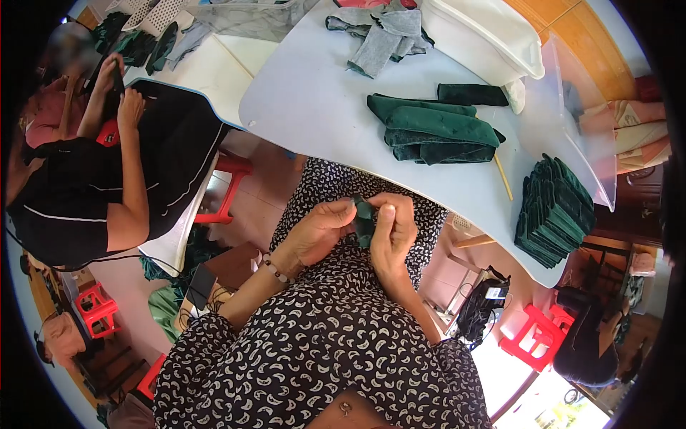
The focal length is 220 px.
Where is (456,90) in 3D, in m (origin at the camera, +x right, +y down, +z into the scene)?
(0.191, -0.200, 0.296)

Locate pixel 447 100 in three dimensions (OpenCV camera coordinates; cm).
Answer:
(17.0, -17.9, 29.9)

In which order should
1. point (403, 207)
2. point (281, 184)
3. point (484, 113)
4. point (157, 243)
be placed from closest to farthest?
1. point (403, 207)
2. point (484, 113)
3. point (157, 243)
4. point (281, 184)

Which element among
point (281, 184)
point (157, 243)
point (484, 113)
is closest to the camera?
point (484, 113)

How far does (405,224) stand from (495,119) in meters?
0.283

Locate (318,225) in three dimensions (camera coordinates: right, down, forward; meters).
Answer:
(-0.032, 0.020, 0.287)

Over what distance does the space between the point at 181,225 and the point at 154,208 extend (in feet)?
0.528

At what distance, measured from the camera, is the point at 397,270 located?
0.308 metres

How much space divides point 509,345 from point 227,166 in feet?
6.508

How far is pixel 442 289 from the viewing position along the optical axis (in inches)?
41.83

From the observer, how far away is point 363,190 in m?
0.598

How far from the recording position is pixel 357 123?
1.008ft

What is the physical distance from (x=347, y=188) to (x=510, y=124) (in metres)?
0.423

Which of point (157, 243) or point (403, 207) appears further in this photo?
point (157, 243)

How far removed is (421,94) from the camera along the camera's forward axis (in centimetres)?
30.8

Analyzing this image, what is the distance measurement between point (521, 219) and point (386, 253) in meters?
0.274

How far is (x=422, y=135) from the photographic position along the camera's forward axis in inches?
11.05

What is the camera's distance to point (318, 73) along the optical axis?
0.297 m

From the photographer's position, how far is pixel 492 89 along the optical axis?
301mm

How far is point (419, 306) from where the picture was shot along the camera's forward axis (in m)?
0.339

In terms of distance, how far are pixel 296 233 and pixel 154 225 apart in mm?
482

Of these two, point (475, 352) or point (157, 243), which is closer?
point (157, 243)

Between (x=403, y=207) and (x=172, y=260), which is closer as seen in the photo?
(x=403, y=207)
